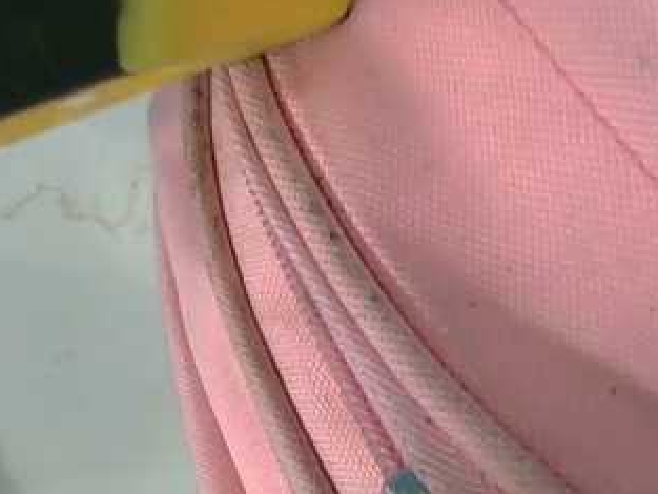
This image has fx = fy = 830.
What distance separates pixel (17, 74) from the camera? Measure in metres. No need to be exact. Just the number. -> 0.08
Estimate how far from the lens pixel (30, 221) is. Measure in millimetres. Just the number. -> 336
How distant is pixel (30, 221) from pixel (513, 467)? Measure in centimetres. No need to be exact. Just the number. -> 29
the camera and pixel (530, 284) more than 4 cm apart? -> yes
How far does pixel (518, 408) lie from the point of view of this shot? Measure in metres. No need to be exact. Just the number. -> 0.08
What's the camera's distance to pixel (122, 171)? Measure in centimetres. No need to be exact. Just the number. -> 31
